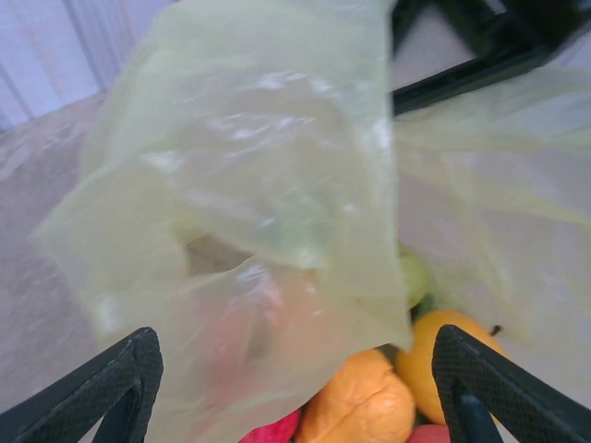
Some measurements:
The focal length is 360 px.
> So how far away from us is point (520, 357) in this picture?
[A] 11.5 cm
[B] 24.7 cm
B
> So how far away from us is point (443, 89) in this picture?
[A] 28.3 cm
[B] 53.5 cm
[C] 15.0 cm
C
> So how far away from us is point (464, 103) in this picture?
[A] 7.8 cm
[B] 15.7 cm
B
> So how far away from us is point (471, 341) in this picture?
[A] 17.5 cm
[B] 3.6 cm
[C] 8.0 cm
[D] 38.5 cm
C
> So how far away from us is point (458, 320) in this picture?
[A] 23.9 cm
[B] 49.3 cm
A
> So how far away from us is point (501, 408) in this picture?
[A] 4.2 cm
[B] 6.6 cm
B
